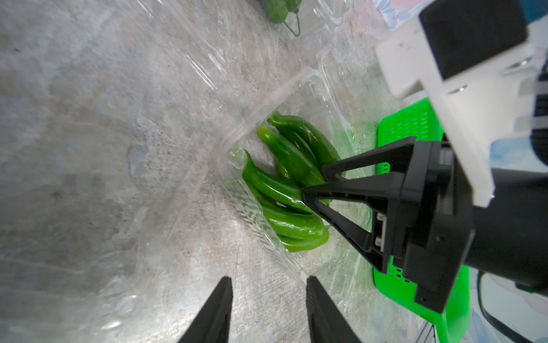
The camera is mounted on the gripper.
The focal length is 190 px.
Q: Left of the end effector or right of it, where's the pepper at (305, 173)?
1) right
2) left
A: 1
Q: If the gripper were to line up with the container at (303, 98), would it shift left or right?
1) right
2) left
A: 1
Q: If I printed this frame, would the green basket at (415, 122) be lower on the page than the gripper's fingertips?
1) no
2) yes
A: 1
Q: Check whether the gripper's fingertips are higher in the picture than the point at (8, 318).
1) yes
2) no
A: 1
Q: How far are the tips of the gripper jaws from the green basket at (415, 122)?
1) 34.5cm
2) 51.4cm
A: 1
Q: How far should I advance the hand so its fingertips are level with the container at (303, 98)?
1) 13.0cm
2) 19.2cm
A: 2
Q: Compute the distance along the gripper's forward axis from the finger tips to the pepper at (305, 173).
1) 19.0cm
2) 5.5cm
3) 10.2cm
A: 3
